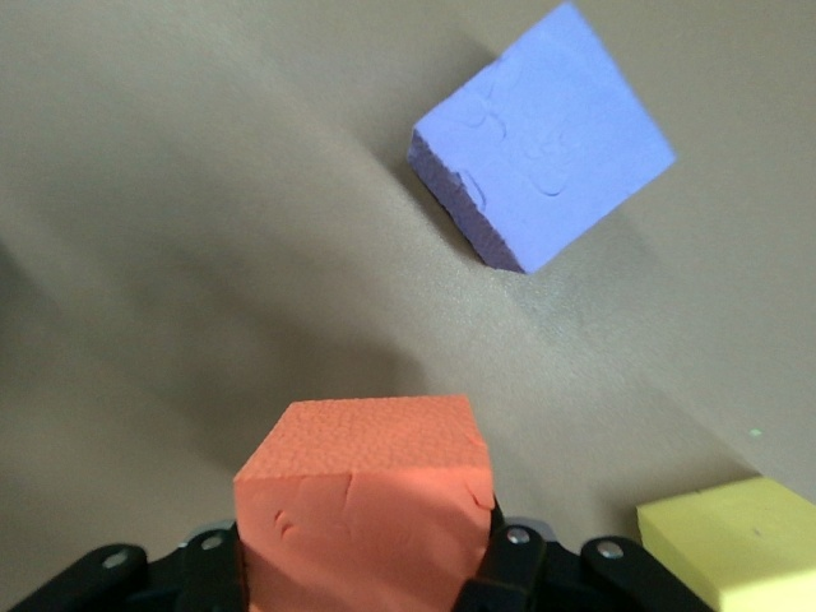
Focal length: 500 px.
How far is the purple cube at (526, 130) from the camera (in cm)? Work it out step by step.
Actual span ≈ 5.7 cm
Edge pixels: (480, 71), (597, 221)
Apparent span = √((597 − 480)² + (221 − 71)²) = 190 px
Depth = focal length × actual span ÷ apparent span = 500 × 5.7 ÷ 190 = 15.0 cm
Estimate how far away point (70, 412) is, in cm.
20.6
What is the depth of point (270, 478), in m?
0.107
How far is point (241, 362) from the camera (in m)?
0.207
